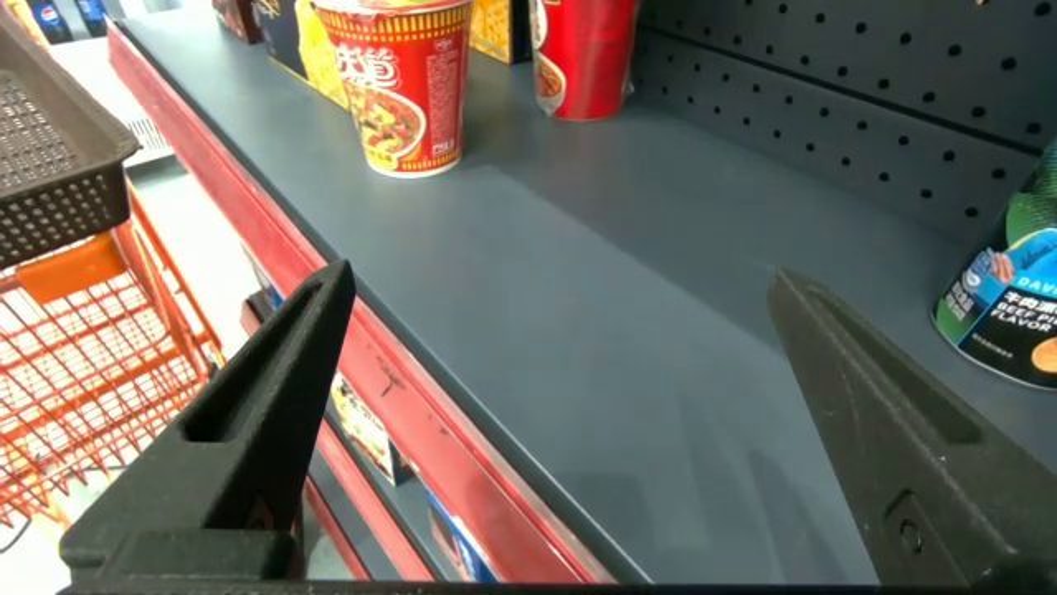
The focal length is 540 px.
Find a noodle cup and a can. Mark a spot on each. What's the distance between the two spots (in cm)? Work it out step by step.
Noodle cup: at (402, 40), depth ≈ 28.3 cm
Can: at (582, 27), depth ≈ 36.2 cm
Offset across the image ≈ 11.2 cm
Depth offset = 36.2 - 28.3 = 7.9 cm
Total distance = sqrt(offset across the image^2 + depth offset^2) = sqrt(11.2^2 + 7.9^2) = 13.7 cm
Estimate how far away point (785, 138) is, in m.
0.377
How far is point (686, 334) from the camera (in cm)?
24.8
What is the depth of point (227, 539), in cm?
6.1
